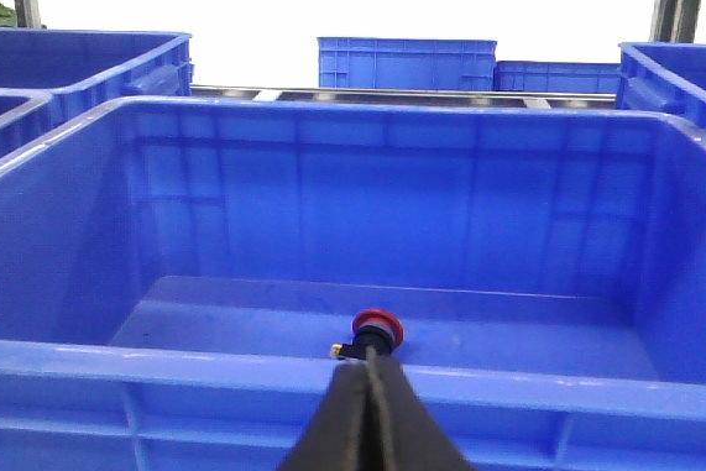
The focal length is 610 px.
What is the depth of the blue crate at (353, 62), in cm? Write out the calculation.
Actual size: about 42.4 cm
Edge pixels: (319, 61), (494, 66)
Size in the image = sqrt((494 - 319)^2 + (66 - 61)^2) = 175 px
Distance from the camera = focal length * actual size / size in the image = 610 * 42.4 / 175 = 147.8 cm
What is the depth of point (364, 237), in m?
0.512
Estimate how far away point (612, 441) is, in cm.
19.3
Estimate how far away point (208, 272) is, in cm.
54.0
